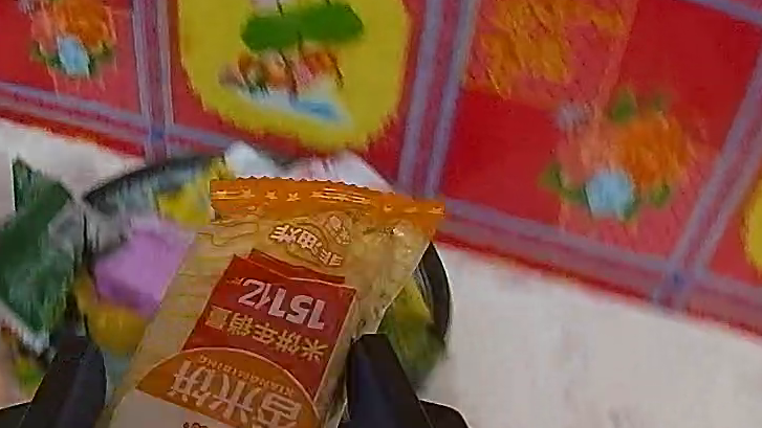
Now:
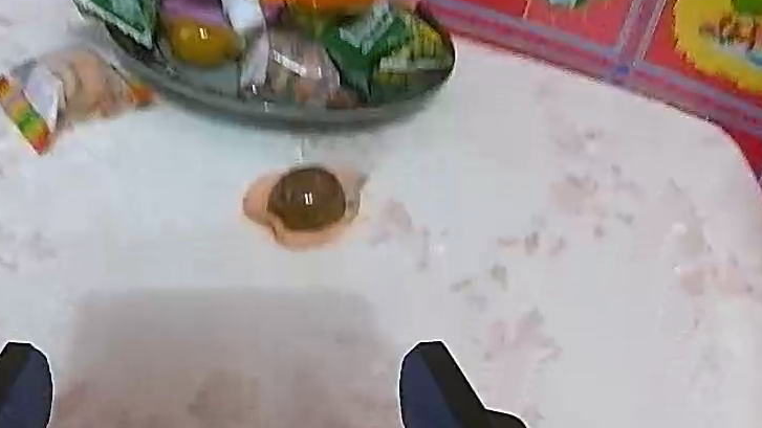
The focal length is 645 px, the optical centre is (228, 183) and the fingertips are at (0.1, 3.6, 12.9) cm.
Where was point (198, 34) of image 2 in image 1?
[115, 320]
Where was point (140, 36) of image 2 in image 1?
[35, 338]
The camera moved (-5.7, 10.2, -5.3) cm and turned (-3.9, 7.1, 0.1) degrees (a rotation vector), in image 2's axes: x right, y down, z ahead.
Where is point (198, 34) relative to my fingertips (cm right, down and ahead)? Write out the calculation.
In image 1: (115, 320)
Lens distortion: small
With the camera's turn undone = (115, 320) rotated by (3.9, -7.1, -0.1) degrees = (32, 278)
Disparity in y = 278 − 34 = 244 px
Pixels from centre = 278 − 183 = 95 px
Depth = (focal length × move down − pixels from centre × move ahead) / disparity = (645 × 10.2 − 95 × (-5.3)) / 244 = (6579 − (-503.5)) / 244 = 7082.5 / 244 = 29.0 cm
Right of the camera ≈ -1.4 cm
Down from the camera ≈ -6.9 cm
Offset = (right, down, depth) − fingertips = (-1.4, -6.9, 29.0) − (0.1, 3.6, 12.9) = (-1.5, -10.5, 16.1) cm
Would the fingertips close on that exact spot? no
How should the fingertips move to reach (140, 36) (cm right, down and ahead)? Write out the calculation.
In image 1: (35, 338)
Lens distortion: small
With the camera's turn undone = (35, 338) rotated by (3.9, -7.1, -0.1) degrees = (-52, 299)
Disparity in y = 299 − 36 = 263 px
Pixels from centre = 299 − 183 = 116 px
Depth = (focal length × move down − pixels from centre × move ahead) / disparity = (645 × 10.2 − 116 × (-5.3)) / 263 = (6579 − (-614.8)) / 263 = 7193.8 / 263 = 27.4 cm
Right of the camera ≈ -3.8 cm
Down from the camera ≈ -6.4 cm
Offset = (right, down, depth) − fingertips = (-3.8, -6.4, 27.4) − (0.1, 3.6, 12.9) = (-3.9, -10.0, 14.5) cm
Would the fingertips close on that exact spot? no
